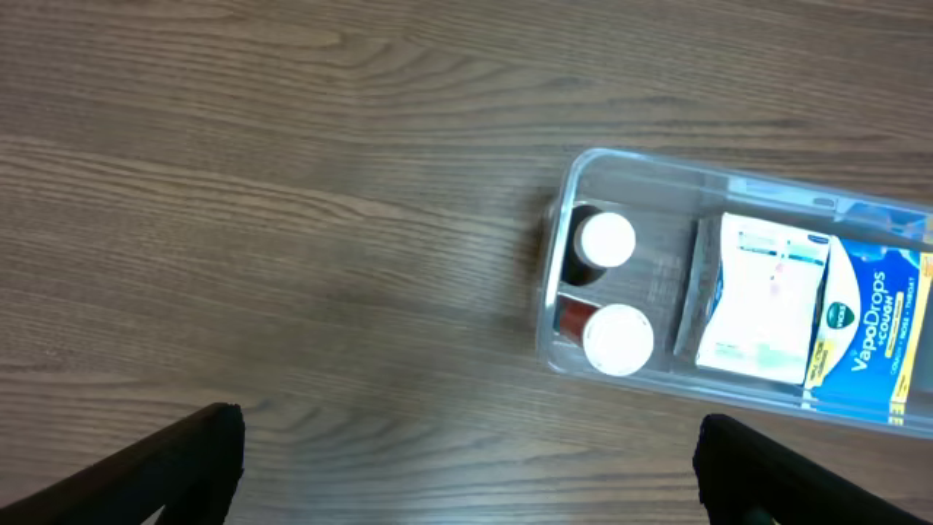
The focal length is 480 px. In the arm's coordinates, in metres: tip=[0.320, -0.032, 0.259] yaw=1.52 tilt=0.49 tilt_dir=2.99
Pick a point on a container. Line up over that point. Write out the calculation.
Container: at (665, 191)
Spot straight below the gripper: (446, 317)
Offset right in the picture ≈ 0.169 m
Offset up in the picture ≈ 0.101 m
Picture right, in the arm's axes = (cos(yaw), sin(yaw)) = (cos(1.52), sin(1.52)) = (0.051, 0.999)
Picture up, in the arm's axes = (-sin(yaw), cos(yaw)) = (-0.999, 0.051)
Move = offset right · picture right + offset up · picture up = 0.169 · (0.051, 0.999) + 0.101 · (-0.999, 0.051) = (-0.092, 0.174) m
Target = tip + move = (0.320, -0.032) + (-0.092, 0.174) = (0.228, 0.142) m
Length of the move = √((-0.092)² + 0.174²) = 0.197 m
Lined up already (within 0.02 m)? 0.197 ≥ 0.02, so no
